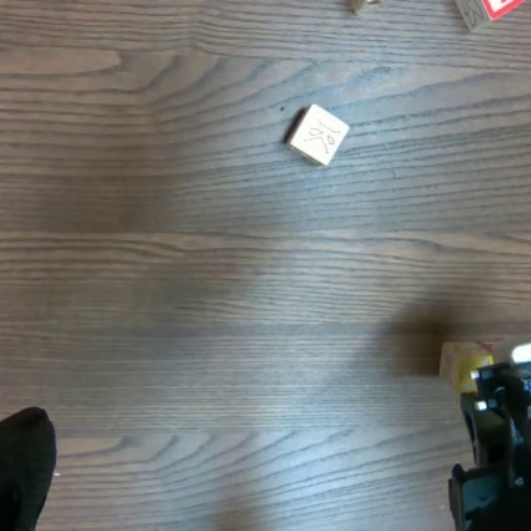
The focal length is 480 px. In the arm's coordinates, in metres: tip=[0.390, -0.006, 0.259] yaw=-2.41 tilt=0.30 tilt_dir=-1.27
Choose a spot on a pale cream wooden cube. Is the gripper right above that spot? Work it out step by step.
Pale cream wooden cube: pixel (320, 130)
Spot straight below the gripper: (251, 245)
Gap right in the picture ≈ 0.044 m
Gap up in the picture ≈ 0.081 m
Picture right, in the arm's axes = (cos(yaw), sin(yaw)) = (cos(-2.41), sin(-2.41)) = (-0.744, -0.668)
Picture up, in the arm's axes = (-sin(yaw), cos(yaw)) = (0.668, -0.744)
Move = gap right · picture right + gap up · picture up = 0.044 · (-0.744, -0.668) + 0.081 · (0.668, -0.744) = (0.021, -0.090) m
Target = tip + move = (0.390, -0.006) + (0.021, -0.090) = (0.411, -0.096) m
Length of the move = √(0.021² + (-0.090)²) = 0.092 m
Lined up (within 0.02 m)? 0.092 ≥ 0.02, so no
